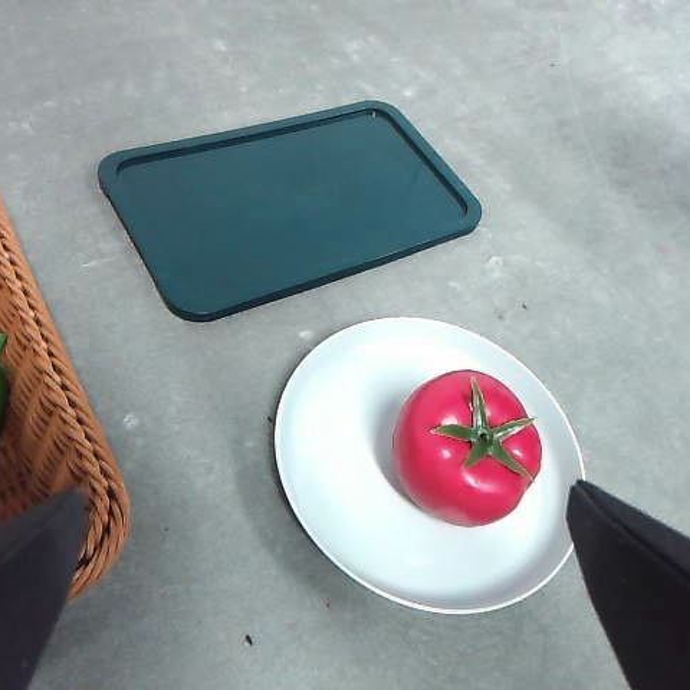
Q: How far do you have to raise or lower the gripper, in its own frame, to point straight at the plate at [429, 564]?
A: 16.5 cm down
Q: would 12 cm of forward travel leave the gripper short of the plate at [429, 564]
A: Yes
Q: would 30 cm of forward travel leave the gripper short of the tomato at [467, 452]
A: No
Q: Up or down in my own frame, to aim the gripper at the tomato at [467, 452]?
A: Down
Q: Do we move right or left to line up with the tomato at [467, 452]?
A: Right
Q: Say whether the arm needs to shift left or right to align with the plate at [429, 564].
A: Right
